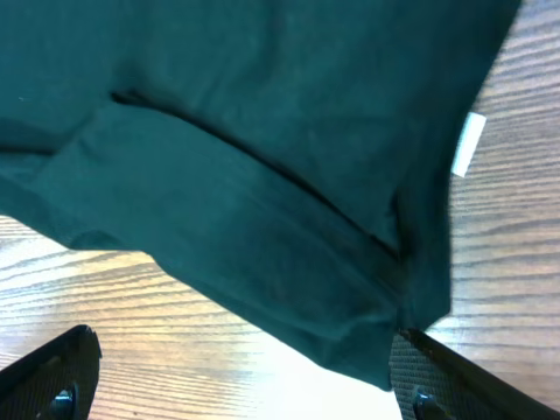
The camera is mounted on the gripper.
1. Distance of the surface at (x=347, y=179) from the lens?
Somewhere near 18.3 cm.
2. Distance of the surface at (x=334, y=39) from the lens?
Somewhere near 15.9 cm.
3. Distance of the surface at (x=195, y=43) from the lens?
Somewhere near 17.3 cm.
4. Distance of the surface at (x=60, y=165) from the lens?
Somewhere near 20.9 cm.
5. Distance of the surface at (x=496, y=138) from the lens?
Somewhere near 16.6 cm.
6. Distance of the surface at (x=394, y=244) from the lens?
Somewhere near 19.1 cm.
